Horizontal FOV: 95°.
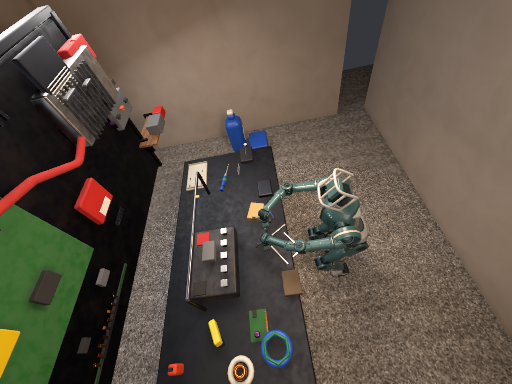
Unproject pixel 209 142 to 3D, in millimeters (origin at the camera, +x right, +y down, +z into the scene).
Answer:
(-779, -829, 3961)

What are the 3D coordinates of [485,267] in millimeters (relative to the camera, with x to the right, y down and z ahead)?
(1962, 645, 2022)

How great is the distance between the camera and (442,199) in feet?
7.878

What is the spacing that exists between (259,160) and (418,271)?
1.932 meters

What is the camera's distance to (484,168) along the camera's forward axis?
6.131 ft

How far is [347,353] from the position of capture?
79.64 inches

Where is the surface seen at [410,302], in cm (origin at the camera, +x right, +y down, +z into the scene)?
(141.3, 101.1, 216.3)

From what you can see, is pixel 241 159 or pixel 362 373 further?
pixel 241 159

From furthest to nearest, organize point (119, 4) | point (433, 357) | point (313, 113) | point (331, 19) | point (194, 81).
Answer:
1. point (313, 113)
2. point (194, 81)
3. point (331, 19)
4. point (119, 4)
5. point (433, 357)

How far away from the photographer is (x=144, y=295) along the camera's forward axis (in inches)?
102.89

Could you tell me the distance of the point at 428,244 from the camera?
2432 millimetres

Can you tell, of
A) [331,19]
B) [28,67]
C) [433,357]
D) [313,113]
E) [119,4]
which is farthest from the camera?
[313,113]

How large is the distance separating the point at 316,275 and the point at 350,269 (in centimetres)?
34.9

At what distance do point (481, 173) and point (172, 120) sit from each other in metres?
3.706

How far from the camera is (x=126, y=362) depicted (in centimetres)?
226.0

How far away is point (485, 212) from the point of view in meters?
1.929

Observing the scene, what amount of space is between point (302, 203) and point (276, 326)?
1600mm

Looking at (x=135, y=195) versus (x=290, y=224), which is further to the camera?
(x=290, y=224)

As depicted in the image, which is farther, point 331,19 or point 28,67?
point 331,19

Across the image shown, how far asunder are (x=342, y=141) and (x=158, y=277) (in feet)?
9.976

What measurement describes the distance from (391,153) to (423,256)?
4.710 ft

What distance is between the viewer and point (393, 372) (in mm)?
1904

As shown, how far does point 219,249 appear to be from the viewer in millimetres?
1922
